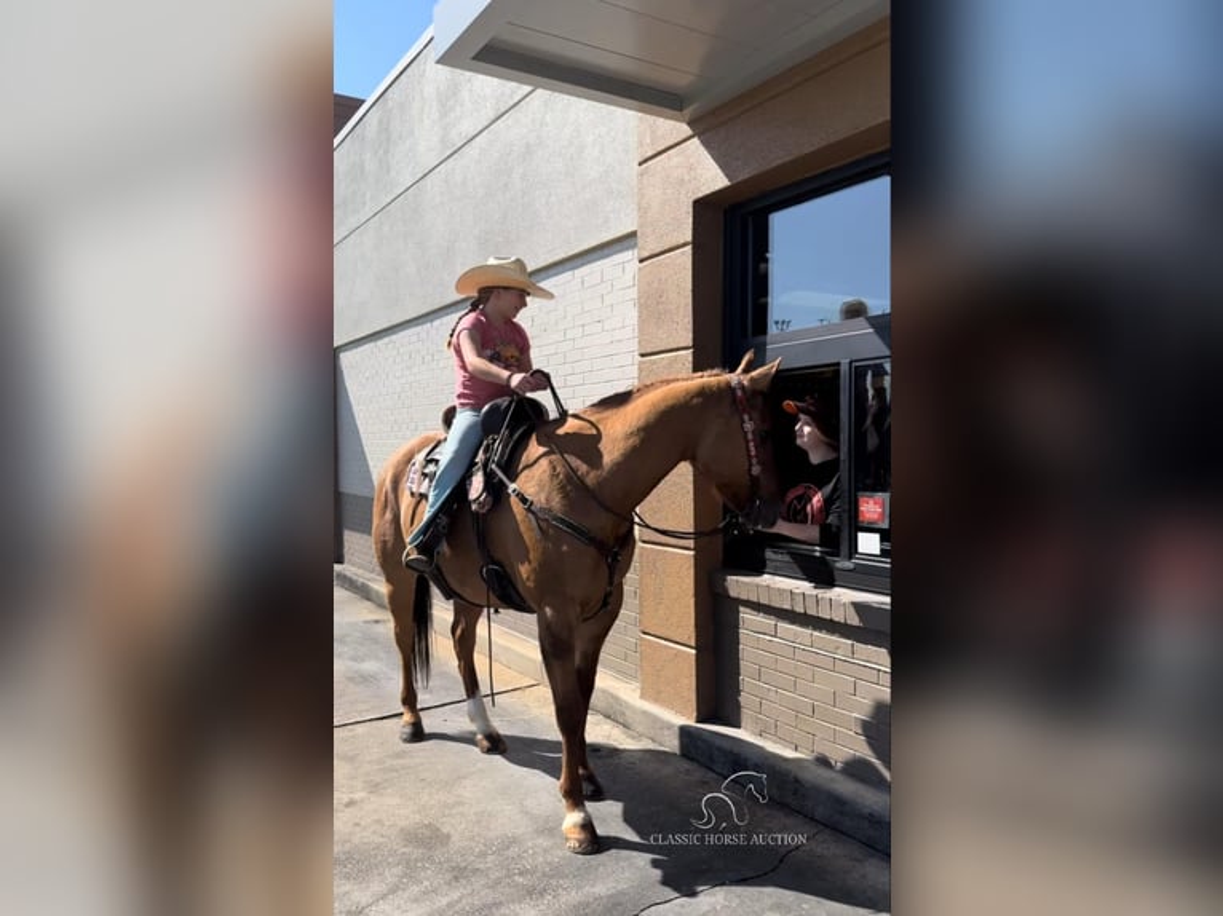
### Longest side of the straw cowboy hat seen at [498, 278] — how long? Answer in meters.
0.38 meters.

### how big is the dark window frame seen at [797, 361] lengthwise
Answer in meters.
1.49 meters.

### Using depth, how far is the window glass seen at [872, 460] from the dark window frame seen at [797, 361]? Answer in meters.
0.48 meters.

